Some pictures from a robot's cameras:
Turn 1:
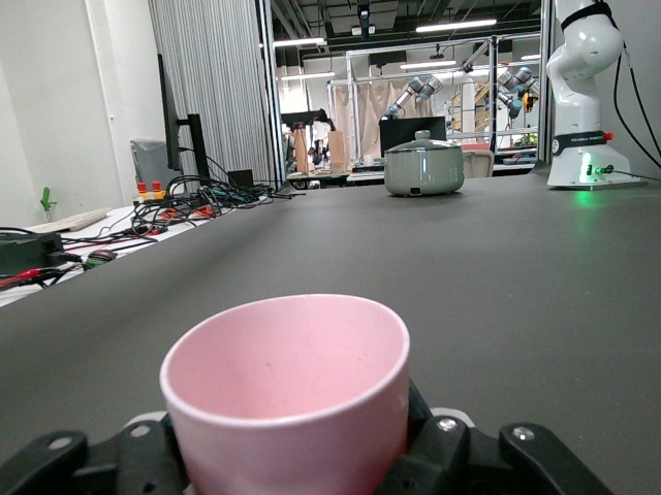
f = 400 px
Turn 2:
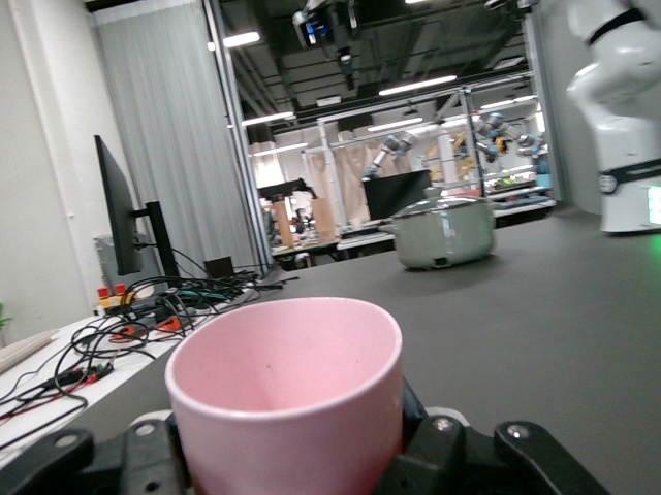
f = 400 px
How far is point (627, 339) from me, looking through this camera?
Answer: about 37.1 centimeters
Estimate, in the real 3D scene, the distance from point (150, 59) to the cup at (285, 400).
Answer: about 313.3 centimeters
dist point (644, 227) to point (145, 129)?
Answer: about 282.3 centimeters
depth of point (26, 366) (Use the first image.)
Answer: about 29.7 centimeters
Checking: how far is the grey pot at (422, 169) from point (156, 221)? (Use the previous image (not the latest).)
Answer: about 77.3 centimeters
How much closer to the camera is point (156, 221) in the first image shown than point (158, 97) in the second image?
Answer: 158.0 centimeters
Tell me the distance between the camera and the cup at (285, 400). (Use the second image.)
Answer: about 14.4 centimeters
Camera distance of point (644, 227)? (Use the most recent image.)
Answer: about 82.8 centimeters
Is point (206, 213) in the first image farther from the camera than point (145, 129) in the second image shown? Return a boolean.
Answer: false
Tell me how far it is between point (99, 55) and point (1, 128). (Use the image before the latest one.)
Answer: about 74.9 centimeters
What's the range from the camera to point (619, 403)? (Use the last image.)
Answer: about 27.7 centimeters
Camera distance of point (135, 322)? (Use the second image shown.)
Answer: about 95.4 centimeters
